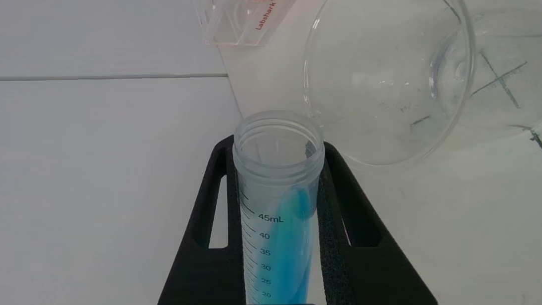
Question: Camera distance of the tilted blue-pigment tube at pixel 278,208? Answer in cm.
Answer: Approx. 11.0 cm.

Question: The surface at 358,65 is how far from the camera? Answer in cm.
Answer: Approx. 26.8 cm.

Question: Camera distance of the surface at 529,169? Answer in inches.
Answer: Approx. 7.2 in.

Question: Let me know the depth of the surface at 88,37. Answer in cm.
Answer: Approx. 38.8 cm.

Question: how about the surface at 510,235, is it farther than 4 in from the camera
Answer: Yes.

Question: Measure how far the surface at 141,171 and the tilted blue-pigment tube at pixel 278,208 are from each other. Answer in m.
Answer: Approx. 0.277 m.

